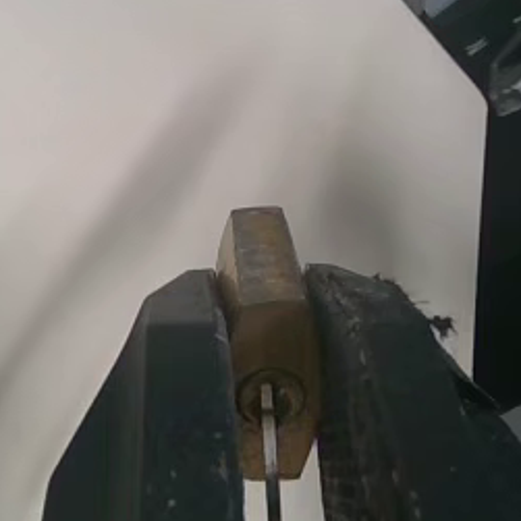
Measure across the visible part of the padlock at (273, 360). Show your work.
Actual span ~ 3.4 cm
Opposite edges: (254, 209), (289, 478)
Apparent span = sqrt((289 - 254)**2 + (478 - 209)**2) = 271 px
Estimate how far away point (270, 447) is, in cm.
9.0
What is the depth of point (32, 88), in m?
0.23
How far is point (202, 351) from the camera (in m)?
0.08
